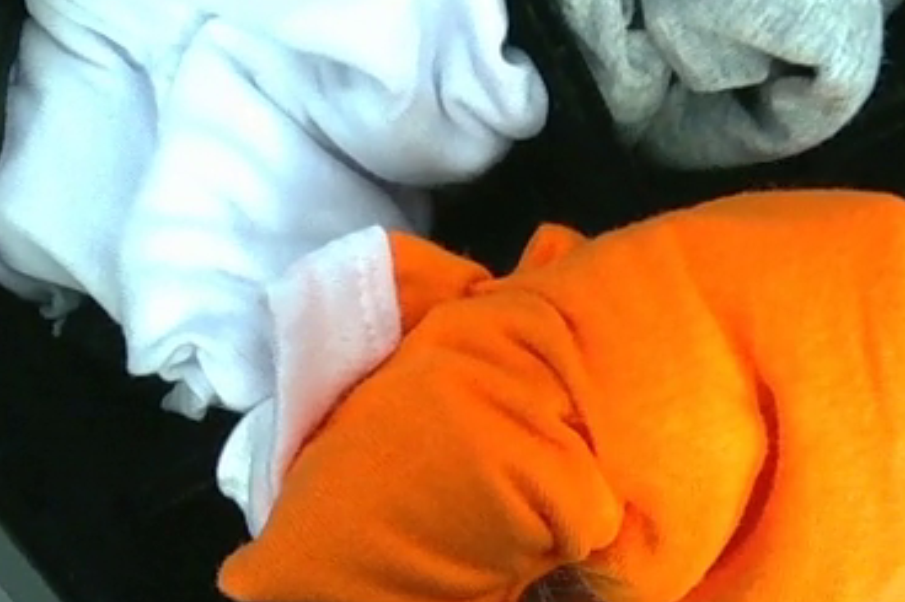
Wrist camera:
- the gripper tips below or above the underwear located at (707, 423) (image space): below
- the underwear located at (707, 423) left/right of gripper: right
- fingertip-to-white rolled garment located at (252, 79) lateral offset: left 26 mm
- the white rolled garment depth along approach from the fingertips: 32 mm
